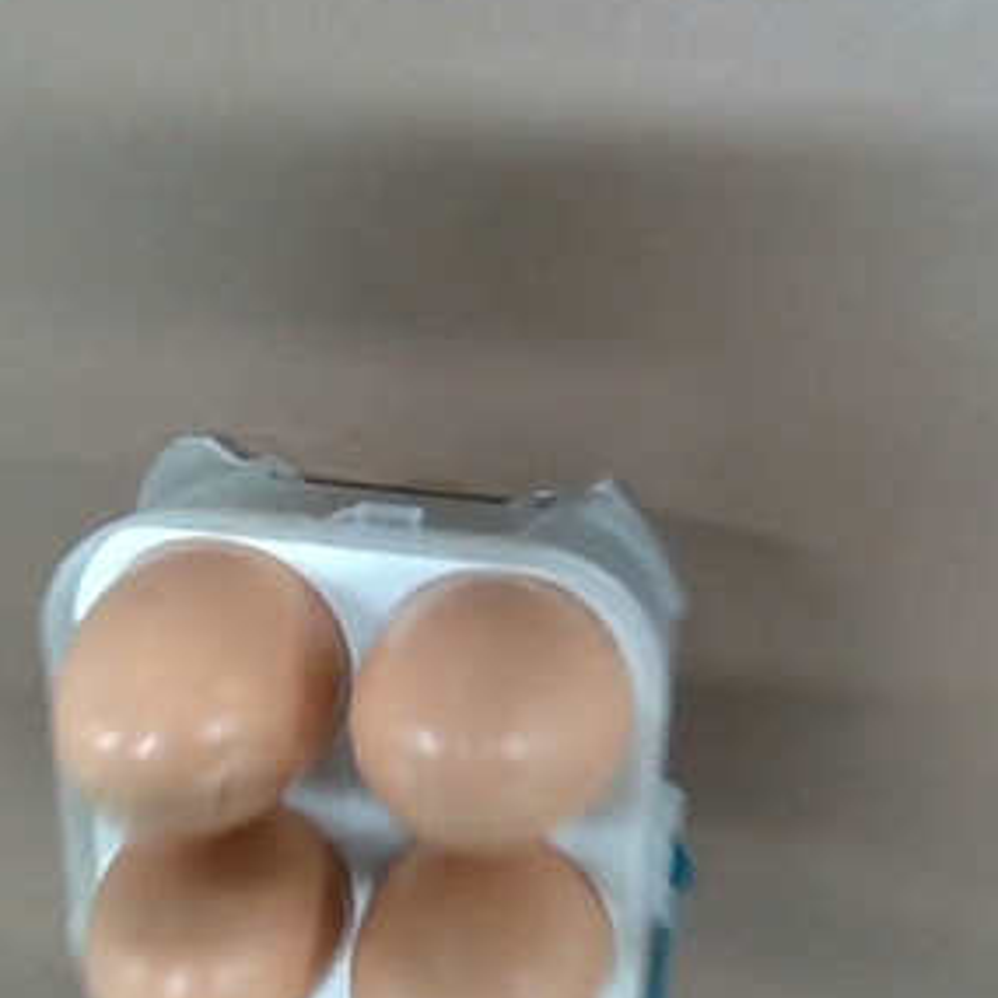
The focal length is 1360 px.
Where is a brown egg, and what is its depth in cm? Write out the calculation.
Pixel: (201, 684)
Edges: (136, 819), (269, 553)
Apparent size = sqrt((269 - 136)^2 + (819 - 553)^2) = 297 px
Real size ≈ 4.6 cm
Depth = focal length * real size / apparent size = 1360 * 4.6 / 297 = 21.1 cm
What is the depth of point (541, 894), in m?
0.21
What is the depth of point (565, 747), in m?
0.20
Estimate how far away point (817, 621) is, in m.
0.24
